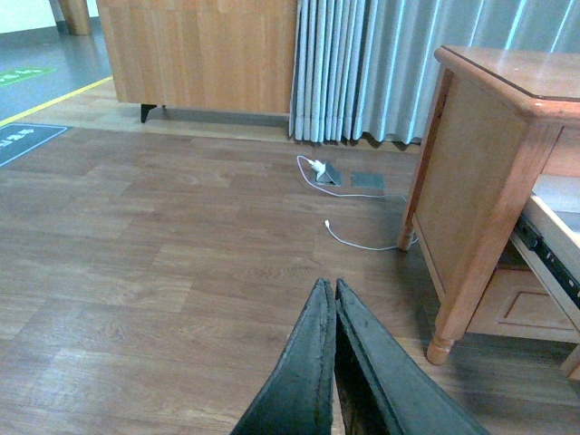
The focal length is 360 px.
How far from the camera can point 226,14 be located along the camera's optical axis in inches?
57.08

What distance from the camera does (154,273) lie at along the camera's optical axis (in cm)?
89.7

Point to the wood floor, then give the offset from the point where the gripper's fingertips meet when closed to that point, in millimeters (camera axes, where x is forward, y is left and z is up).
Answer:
(164, 273), offset (797, 322, -108)

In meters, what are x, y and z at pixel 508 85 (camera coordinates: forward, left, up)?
(0.455, -0.279, 0.174)

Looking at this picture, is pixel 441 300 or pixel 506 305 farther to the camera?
pixel 441 300

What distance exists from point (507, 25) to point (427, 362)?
131.3cm

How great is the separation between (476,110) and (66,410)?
2.731ft

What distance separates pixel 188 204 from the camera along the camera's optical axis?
1155mm

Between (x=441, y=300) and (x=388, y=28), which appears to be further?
(x=388, y=28)

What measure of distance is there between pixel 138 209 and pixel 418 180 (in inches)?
32.23

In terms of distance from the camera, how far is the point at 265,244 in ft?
3.329

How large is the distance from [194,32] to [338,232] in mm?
1076

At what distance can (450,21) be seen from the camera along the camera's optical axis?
1.353m

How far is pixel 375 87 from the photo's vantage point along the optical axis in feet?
4.902

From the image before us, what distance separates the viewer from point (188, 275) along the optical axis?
35.21 inches

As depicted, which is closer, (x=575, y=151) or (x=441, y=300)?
(x=575, y=151)

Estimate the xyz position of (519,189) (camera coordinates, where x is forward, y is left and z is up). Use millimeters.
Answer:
(464, -298, 42)

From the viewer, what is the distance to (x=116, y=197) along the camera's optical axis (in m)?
1.164
